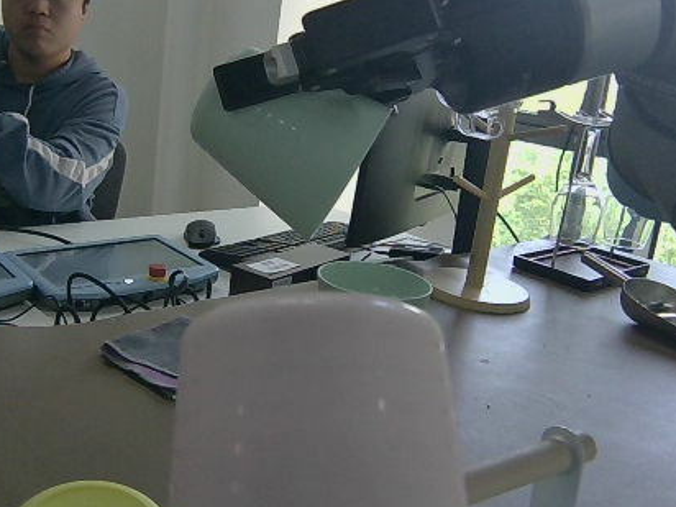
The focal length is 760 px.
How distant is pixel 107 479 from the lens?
541 millimetres

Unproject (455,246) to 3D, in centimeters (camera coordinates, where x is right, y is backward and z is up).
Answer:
(19.5, -130.5, 1.2)

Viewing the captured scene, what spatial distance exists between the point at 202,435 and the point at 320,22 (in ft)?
0.732

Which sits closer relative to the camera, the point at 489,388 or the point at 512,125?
the point at 489,388

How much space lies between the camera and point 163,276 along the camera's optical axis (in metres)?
1.164

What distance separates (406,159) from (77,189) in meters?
0.628

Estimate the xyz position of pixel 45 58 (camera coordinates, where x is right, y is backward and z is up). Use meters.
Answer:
(-0.590, -1.480, 0.394)

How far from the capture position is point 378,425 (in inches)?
4.66

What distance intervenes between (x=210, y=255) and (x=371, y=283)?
0.512 m

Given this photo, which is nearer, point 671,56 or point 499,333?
point 671,56

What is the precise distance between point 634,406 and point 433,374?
0.731 meters

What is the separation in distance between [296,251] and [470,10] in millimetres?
961

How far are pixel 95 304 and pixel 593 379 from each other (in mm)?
660

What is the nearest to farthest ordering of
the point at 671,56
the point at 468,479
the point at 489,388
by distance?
the point at 468,479, the point at 671,56, the point at 489,388

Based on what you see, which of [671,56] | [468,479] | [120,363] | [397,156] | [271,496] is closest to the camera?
[271,496]

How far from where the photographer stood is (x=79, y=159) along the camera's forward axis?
139.3 cm

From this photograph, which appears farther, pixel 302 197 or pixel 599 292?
pixel 599 292

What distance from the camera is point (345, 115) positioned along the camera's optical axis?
333mm

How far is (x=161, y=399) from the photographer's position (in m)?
0.661

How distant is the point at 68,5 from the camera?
142.6 cm

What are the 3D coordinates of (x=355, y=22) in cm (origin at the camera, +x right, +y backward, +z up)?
(0.7, -30.4, 9.3)

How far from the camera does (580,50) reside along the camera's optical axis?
13.61 inches

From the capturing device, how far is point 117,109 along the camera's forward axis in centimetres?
153.1
